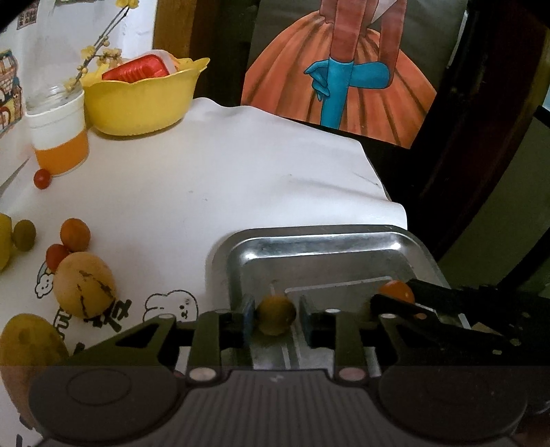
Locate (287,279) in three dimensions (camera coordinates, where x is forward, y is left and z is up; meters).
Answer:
(0.202, -0.009, -0.032)

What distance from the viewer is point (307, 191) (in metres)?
0.293

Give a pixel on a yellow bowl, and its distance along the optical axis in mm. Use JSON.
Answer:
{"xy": [141, 99], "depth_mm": 252}

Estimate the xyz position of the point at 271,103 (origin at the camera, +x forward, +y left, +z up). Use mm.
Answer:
(670, 17, 393)

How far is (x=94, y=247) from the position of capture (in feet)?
0.595

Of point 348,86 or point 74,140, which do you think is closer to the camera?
point 74,140

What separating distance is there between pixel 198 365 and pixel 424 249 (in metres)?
0.243

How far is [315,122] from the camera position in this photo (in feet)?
2.356

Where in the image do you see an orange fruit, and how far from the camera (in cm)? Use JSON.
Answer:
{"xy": [74, 235], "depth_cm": 15.8}

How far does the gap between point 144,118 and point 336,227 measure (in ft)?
0.935

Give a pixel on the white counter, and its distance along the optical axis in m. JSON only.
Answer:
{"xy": [212, 172], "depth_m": 0.289}

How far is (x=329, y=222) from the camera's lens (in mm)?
262

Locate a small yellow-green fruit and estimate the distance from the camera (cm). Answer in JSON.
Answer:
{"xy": [275, 315], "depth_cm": 14.5}

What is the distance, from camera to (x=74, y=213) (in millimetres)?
200

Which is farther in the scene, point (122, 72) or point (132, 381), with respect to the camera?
point (122, 72)

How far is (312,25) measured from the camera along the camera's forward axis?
19.33 inches

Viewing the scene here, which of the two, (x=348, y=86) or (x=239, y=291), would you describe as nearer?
(x=239, y=291)

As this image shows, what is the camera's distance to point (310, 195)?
288 millimetres

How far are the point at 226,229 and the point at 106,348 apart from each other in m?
0.173

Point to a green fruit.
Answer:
(23,235)

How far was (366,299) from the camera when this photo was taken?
19.9cm

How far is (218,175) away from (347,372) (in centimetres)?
26.5

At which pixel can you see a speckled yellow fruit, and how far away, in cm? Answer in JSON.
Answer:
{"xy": [84, 283], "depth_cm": 12.4}
